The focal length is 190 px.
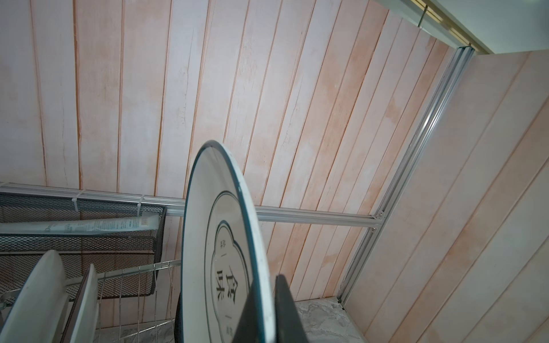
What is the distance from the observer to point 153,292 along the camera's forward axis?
1.245ft

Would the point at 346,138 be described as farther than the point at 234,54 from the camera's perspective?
Yes

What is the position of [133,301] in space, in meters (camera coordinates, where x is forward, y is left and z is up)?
(0.535, 0.377, -0.328)

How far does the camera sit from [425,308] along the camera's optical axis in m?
0.591

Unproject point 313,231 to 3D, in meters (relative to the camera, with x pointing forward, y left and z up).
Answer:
(0.685, -0.155, -0.189)

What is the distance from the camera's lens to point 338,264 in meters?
0.786

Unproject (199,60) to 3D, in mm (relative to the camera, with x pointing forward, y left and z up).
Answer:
(396, 145, 221)

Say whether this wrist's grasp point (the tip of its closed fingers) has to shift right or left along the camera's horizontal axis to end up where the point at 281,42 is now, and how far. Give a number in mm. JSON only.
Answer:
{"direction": "right", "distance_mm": 26}

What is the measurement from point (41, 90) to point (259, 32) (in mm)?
412

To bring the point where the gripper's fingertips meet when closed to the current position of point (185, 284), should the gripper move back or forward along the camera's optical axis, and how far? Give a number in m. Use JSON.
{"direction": "forward", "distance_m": 0.104}

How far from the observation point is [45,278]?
182 mm

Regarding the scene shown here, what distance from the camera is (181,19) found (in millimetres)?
359

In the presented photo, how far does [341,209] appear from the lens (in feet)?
2.231

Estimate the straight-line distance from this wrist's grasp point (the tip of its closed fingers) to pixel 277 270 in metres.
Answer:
0.651

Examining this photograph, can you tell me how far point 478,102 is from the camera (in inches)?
20.88

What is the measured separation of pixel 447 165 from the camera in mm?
581

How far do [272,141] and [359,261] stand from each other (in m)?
0.611

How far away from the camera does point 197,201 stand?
18.3 cm

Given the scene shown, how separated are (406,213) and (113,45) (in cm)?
89.3

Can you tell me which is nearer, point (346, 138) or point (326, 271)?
point (346, 138)

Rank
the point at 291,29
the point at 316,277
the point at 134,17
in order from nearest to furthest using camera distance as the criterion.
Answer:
the point at 134,17
the point at 291,29
the point at 316,277

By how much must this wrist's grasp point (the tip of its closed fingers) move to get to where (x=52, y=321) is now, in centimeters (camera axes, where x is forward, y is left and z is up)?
(9.3, 21.4, -8.4)

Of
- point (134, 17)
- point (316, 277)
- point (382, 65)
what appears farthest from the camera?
point (316, 277)

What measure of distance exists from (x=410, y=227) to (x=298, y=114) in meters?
0.535

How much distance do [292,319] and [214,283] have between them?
0.374 ft

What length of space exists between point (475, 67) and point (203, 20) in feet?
2.400
